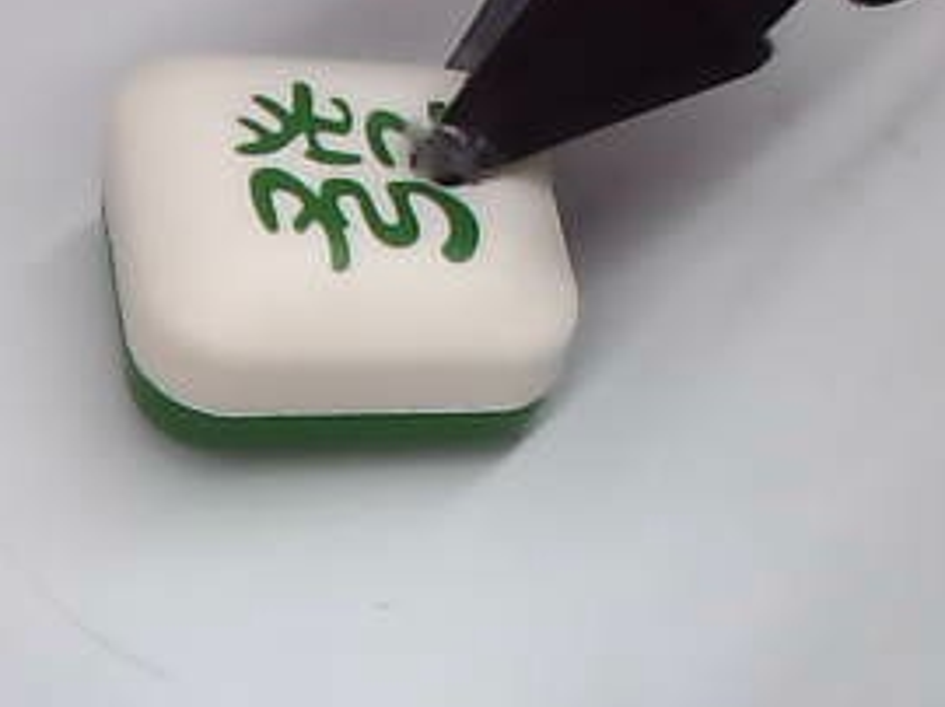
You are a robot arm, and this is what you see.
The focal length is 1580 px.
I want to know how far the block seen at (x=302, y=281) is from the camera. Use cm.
35.5 cm
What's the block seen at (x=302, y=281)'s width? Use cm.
10.3 cm
